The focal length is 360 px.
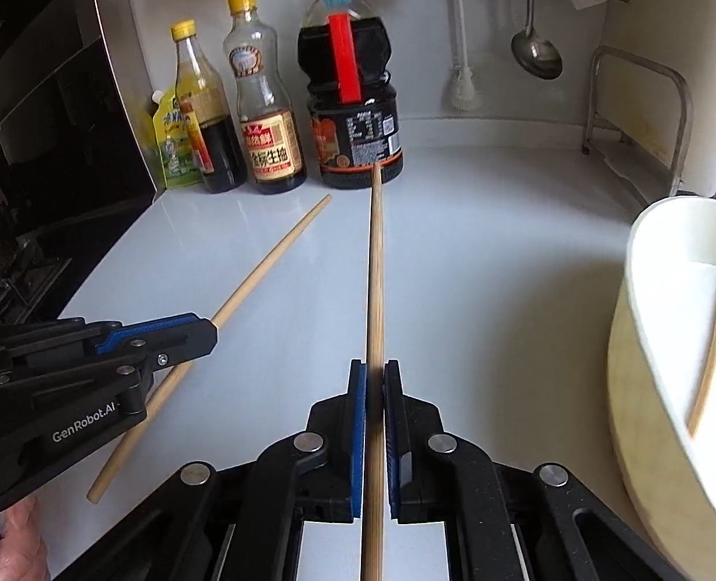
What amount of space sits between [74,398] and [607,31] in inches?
23.09

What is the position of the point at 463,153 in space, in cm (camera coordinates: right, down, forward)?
(14.0, -18.3, 43.6)

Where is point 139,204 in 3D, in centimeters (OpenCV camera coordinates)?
(-36.6, -14.2, 50.4)

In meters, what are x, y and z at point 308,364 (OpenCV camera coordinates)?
(-0.032, 0.048, 0.227)

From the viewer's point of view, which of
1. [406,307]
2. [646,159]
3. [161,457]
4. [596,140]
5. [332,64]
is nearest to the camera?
[161,457]

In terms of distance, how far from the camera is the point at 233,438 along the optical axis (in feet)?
0.632

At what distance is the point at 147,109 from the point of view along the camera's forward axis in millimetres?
447

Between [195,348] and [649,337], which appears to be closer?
[649,337]

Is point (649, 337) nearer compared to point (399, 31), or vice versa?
point (649, 337)

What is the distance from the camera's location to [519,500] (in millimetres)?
63

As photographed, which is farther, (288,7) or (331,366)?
(288,7)

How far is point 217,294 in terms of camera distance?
295 mm

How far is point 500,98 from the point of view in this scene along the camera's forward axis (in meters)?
0.405

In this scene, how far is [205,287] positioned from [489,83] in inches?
16.72

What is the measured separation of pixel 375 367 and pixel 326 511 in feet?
0.210

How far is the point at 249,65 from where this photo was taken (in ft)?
1.019

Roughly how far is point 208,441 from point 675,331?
0.995 feet

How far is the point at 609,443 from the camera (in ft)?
0.488

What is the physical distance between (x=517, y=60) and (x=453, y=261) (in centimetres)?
25.9

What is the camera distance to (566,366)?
0.192 meters

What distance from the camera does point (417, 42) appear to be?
1.237ft

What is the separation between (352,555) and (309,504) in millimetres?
107

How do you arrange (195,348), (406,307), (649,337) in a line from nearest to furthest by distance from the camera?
(649,337)
(195,348)
(406,307)
